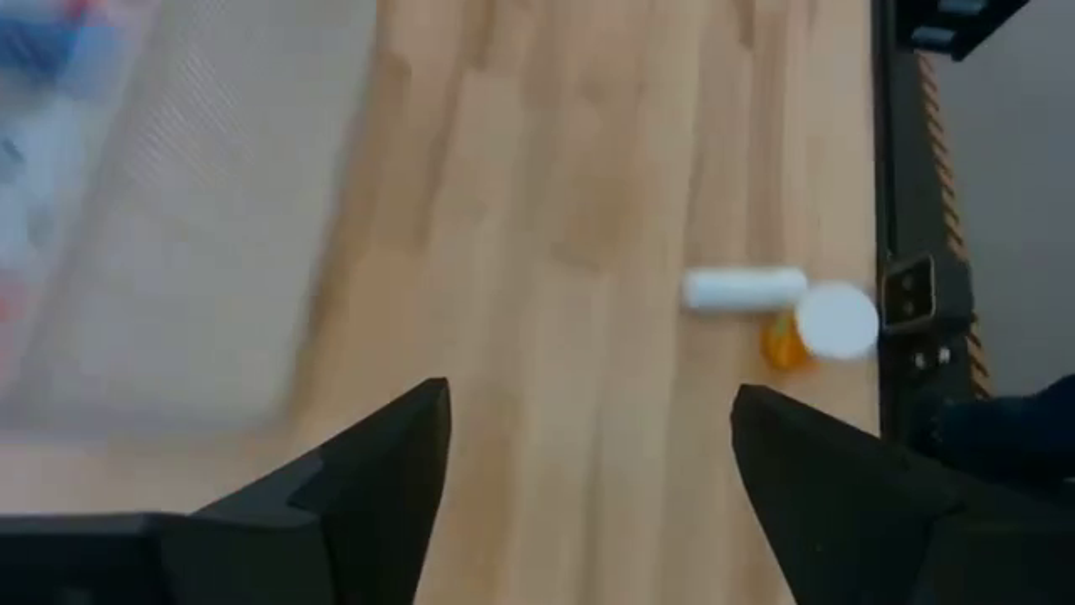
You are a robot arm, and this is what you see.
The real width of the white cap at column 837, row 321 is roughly 4 cm.
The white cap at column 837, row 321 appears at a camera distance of 30 cm.
